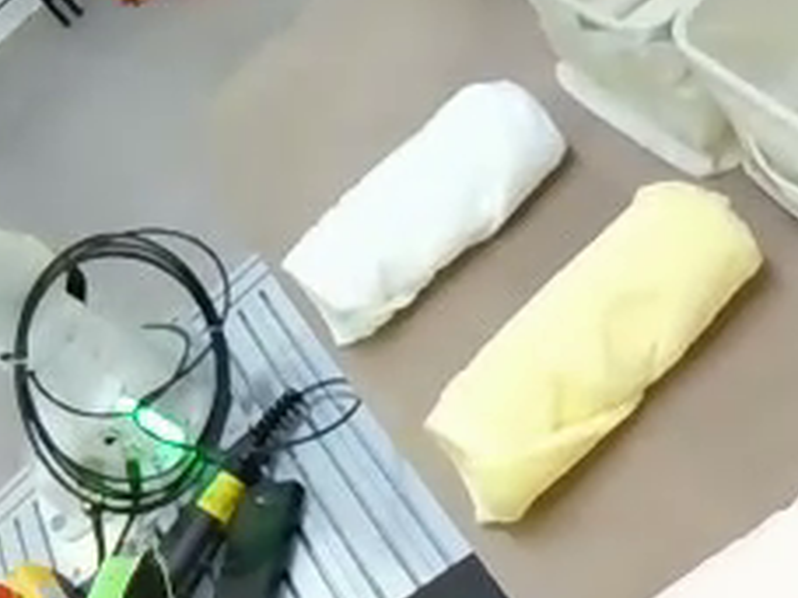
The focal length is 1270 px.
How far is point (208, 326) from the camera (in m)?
1.168
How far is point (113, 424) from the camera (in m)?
1.096
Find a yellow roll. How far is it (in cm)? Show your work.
Location: (621, 312)
Edges: (463, 470), (730, 209)
Size in the image = √((730 - 463)² + (470 - 209)²) = 373 px
Actual size ≈ 21.2 cm
Depth = focal length · actual size / size in the image = 1270 · 21.2 / 373 = 72.2 cm
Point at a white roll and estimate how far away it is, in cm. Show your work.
Location: (456, 176)
Edges: (315, 306), (539, 105)
Size in the image = √((539 - 315)² + (306 - 105)²) = 301 px
Actual size ≈ 20.9 cm
Depth = focal length · actual size / size in the image = 1270 · 20.9 / 301 = 88.2 cm
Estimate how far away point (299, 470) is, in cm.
107.4
